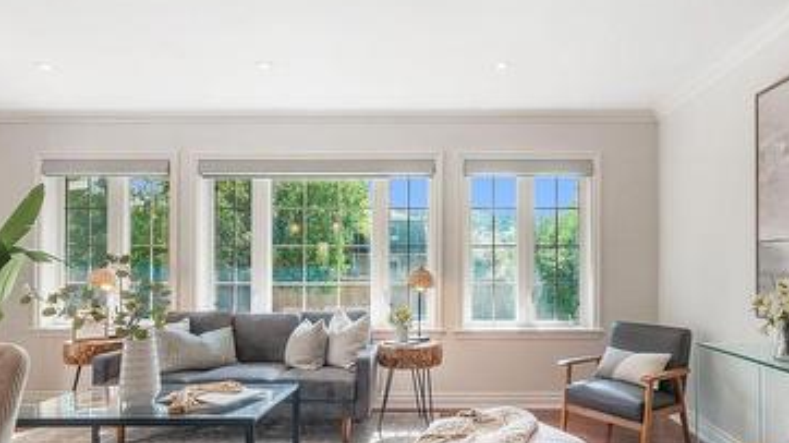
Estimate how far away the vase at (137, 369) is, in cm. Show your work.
Edges: (137, 337), (139, 407)
Physical size ≈ 35.0 cm
Apparent size = √((139 − 137)² + (407 − 337)²) = 70 px
Focal length ≈ 530 px
Depth = focal length × physical size / apparent size = 530 × 35.0 / 70 = 265.0 cm
